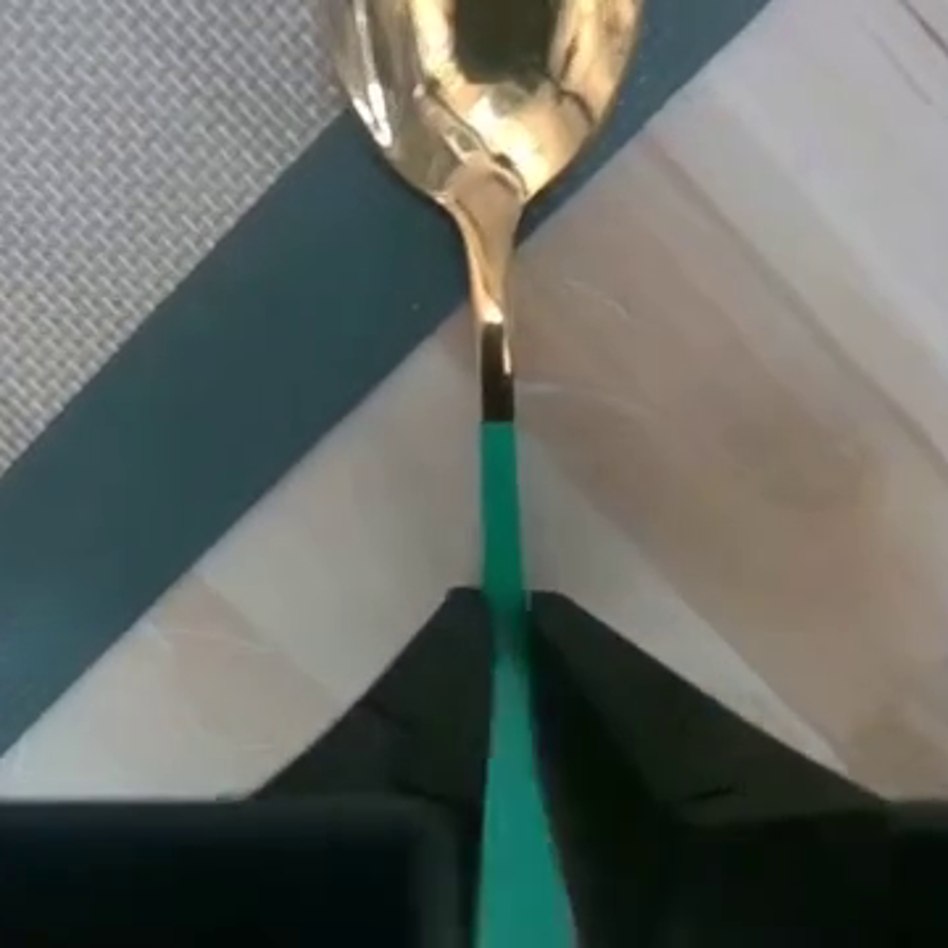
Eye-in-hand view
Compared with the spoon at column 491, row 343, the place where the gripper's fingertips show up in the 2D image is lower.
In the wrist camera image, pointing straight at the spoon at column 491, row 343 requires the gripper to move up.
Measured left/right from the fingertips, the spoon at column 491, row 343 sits 3 millimetres to the left.
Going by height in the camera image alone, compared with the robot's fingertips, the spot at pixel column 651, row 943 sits lower.
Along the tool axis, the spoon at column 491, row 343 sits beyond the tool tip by 8 millimetres.
